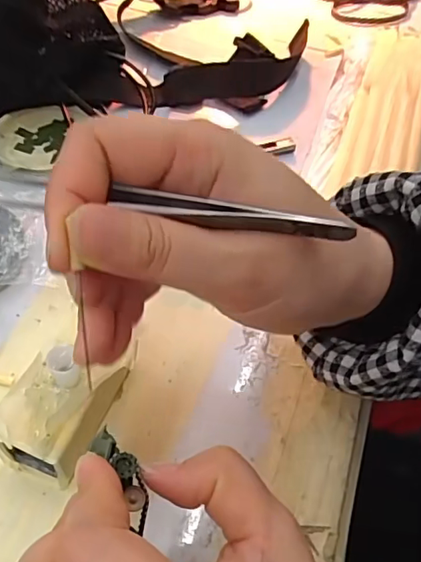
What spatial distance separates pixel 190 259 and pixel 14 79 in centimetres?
28.0

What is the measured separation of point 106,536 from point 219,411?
0.484ft

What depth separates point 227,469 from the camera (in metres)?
0.16

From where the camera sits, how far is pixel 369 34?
52.1 centimetres

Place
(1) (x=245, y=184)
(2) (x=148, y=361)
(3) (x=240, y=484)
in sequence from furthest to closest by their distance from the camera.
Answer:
(2) (x=148, y=361) > (1) (x=245, y=184) > (3) (x=240, y=484)

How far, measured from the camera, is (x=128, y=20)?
51.8 cm

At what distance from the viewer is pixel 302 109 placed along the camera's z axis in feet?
1.46

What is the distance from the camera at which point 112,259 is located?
0.516ft

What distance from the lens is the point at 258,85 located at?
43.2 cm

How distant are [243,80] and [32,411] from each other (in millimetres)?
309

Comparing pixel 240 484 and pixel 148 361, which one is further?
pixel 148 361

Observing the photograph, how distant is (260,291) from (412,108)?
1.079ft

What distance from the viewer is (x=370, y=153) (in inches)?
15.89

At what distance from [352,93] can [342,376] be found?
0.29m

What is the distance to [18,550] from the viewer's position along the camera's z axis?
206 mm

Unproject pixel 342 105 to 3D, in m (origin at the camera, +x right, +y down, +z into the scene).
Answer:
(0.100, -0.131, 0.447)

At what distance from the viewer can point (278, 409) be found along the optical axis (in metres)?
0.27

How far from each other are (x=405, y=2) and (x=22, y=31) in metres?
0.37

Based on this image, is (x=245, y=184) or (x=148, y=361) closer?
(x=245, y=184)

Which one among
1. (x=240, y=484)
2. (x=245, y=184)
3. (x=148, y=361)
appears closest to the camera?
(x=240, y=484)

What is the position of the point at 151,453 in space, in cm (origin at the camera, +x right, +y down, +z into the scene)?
(-3.0, 8.7, 24.3)

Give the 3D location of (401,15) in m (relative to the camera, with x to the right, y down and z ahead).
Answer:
(0.173, -0.237, 0.548)
